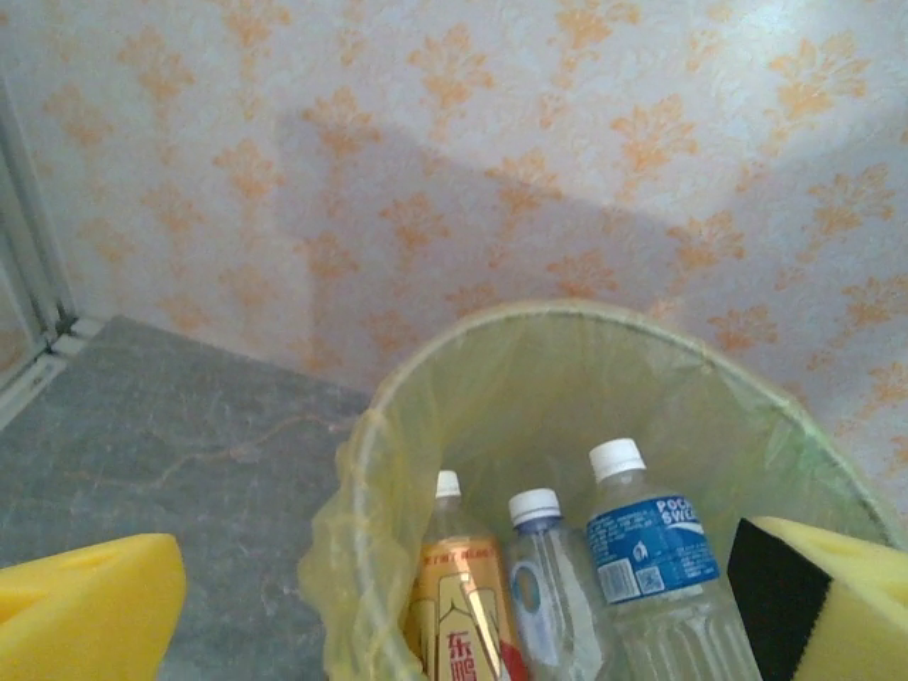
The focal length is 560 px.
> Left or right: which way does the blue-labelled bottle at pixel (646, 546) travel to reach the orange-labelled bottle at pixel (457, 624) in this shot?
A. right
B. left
B. left
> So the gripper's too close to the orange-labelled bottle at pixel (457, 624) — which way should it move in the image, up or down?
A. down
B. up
B. up
